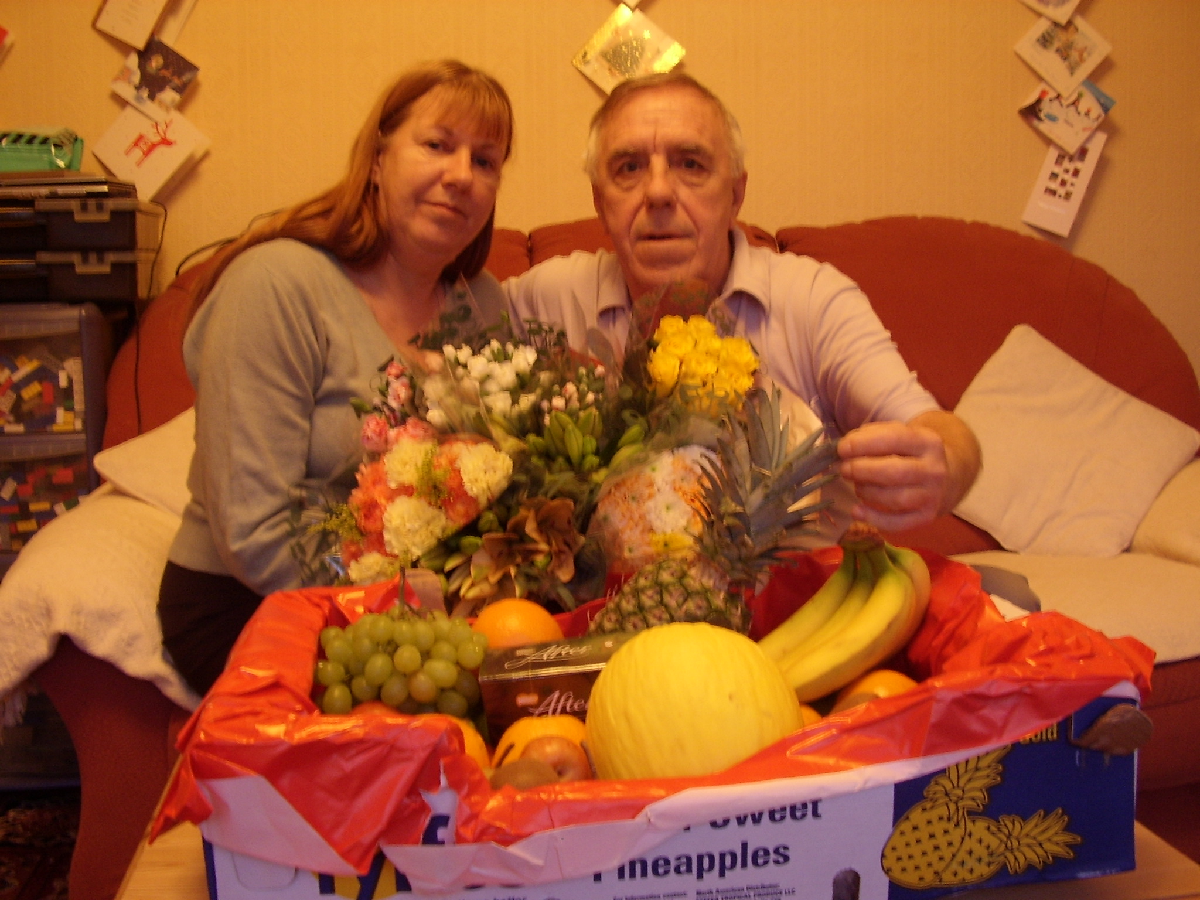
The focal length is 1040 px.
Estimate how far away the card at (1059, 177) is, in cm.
203.0
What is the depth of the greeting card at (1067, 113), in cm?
203.0
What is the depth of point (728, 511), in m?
0.83
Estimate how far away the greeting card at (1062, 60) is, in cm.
203.0
